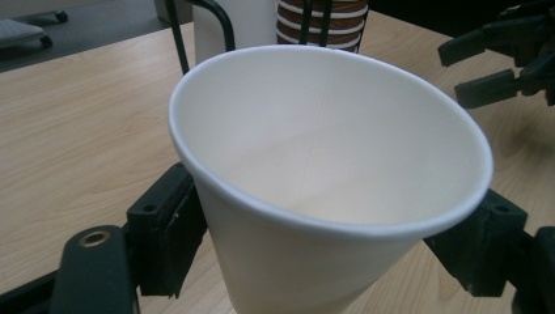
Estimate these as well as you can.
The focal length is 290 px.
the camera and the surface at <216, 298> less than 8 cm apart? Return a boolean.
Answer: false
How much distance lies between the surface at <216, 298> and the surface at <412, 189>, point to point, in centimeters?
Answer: approximately 14.3 cm
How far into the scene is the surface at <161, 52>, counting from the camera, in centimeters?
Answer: approximately 38.3 cm
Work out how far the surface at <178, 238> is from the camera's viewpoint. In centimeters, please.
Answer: approximately 7.3 cm
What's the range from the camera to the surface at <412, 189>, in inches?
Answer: approximately 3.1 in
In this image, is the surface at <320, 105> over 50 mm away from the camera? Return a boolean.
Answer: true
